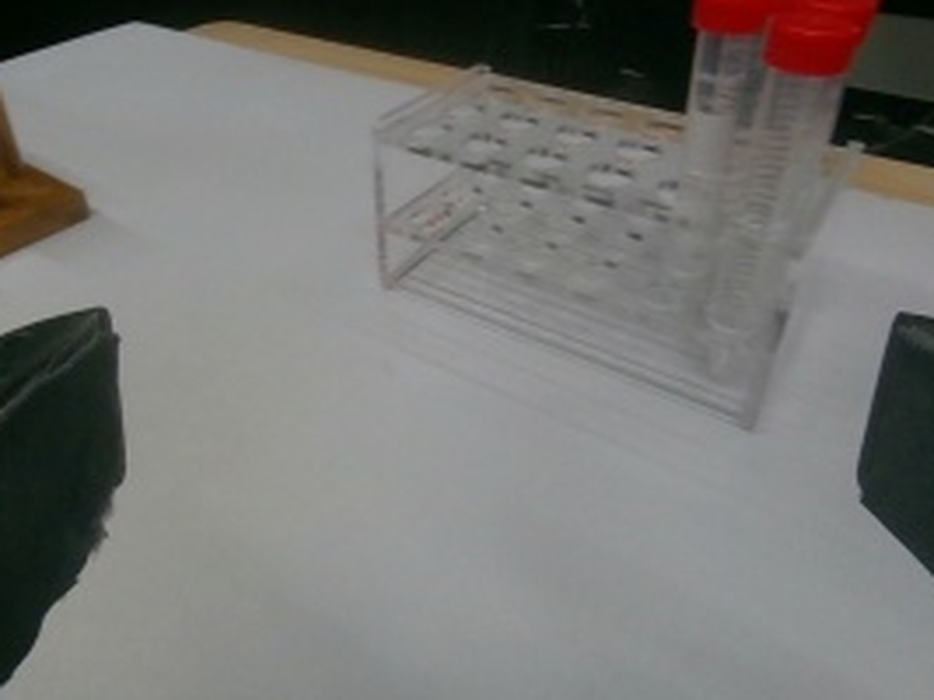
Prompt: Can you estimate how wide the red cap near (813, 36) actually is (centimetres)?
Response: 2.2 centimetres

